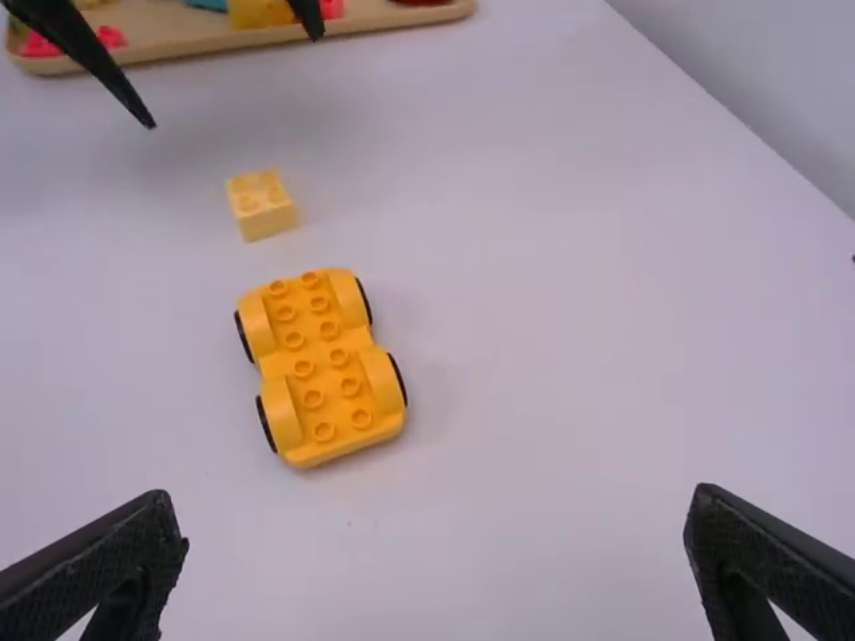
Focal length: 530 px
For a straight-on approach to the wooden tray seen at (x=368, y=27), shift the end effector 0.054 metres left and 0.108 metres up.
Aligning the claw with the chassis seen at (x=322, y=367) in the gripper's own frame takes 0.049 metres left and 0.046 metres down.
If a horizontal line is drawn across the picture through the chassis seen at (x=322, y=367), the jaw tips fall below it.
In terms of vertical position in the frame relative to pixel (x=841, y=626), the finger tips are further up.
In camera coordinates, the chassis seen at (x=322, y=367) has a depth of 0.233 metres.
